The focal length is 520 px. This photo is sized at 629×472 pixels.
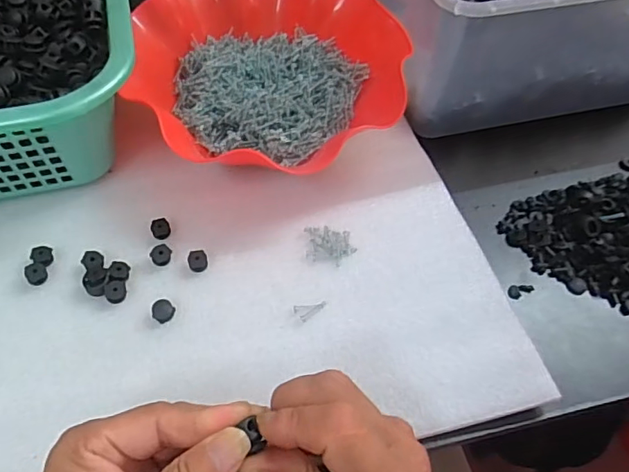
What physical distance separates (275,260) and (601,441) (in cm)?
68.6

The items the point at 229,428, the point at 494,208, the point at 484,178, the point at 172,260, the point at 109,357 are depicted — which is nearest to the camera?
the point at 229,428

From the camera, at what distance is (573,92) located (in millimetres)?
445

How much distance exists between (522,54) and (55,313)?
377 mm

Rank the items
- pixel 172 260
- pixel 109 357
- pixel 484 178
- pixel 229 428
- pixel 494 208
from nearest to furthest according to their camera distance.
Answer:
1. pixel 229 428
2. pixel 109 357
3. pixel 172 260
4. pixel 494 208
5. pixel 484 178

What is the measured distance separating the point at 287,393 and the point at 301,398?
0.035ft

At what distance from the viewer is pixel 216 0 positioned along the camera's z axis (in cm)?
45.0

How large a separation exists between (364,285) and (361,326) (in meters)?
0.029

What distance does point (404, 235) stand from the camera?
1.237 feet

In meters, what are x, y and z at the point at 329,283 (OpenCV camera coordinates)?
(0.008, 0.031, 0.353)

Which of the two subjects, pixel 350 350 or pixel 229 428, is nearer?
pixel 229 428

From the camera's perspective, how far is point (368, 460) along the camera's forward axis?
0.698 ft

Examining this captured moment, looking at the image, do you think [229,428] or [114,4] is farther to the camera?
[114,4]

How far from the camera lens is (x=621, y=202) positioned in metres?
0.408

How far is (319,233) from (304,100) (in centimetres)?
11.5

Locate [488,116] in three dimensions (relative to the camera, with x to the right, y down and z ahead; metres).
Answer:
(0.147, -0.103, 0.449)

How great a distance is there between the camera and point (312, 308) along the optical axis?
342mm

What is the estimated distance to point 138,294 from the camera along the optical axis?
0.337 metres

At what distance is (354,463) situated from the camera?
8.35 inches

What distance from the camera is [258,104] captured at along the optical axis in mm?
402

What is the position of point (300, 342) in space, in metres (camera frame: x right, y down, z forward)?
(-0.010, 0.067, 0.330)

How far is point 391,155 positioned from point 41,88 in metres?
0.264
